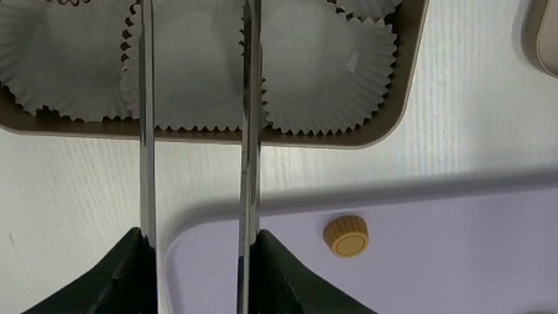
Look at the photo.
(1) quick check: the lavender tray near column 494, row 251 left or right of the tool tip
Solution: right
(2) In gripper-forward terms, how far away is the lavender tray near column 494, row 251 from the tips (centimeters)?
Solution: 7.1
